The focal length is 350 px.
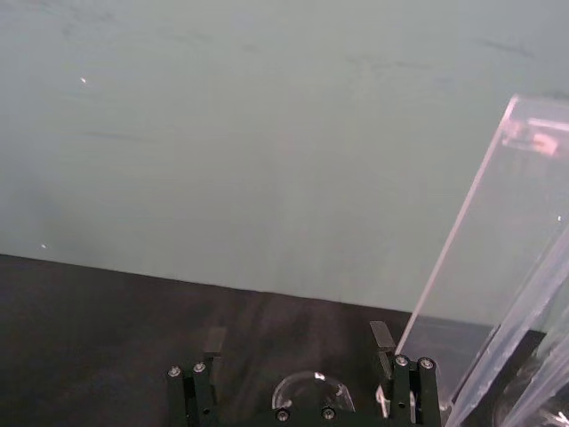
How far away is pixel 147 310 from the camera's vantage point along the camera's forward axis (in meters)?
0.254

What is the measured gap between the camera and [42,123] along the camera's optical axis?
594 mm

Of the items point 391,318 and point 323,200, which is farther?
point 323,200

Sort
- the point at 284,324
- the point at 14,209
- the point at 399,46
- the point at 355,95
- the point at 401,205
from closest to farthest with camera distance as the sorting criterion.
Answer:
the point at 284,324 < the point at 399,46 < the point at 355,95 < the point at 401,205 < the point at 14,209

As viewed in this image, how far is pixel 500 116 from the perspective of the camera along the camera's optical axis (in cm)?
53.6

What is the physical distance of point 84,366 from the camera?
209 mm

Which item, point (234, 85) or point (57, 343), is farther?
point (234, 85)

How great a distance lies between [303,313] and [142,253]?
558mm

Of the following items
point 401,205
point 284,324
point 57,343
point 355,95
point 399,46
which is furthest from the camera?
point 401,205

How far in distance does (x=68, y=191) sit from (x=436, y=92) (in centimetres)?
67.0

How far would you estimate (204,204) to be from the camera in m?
0.664

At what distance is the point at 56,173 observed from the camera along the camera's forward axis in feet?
2.109

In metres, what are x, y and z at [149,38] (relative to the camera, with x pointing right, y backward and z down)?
(-0.199, -0.519, -0.263)

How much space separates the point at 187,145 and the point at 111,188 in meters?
0.179

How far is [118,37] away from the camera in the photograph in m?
0.521

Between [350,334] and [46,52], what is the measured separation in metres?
0.604

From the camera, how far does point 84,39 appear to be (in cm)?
52.5

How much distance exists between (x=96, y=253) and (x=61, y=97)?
1.073ft

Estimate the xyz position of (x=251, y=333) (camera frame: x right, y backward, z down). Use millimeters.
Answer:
(-23, -252, 85)

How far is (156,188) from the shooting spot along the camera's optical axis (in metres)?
0.651

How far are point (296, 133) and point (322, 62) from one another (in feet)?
0.382

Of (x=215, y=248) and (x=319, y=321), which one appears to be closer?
(x=319, y=321)

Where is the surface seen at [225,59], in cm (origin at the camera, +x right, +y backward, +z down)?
(-8.7, -52.7, -23.5)
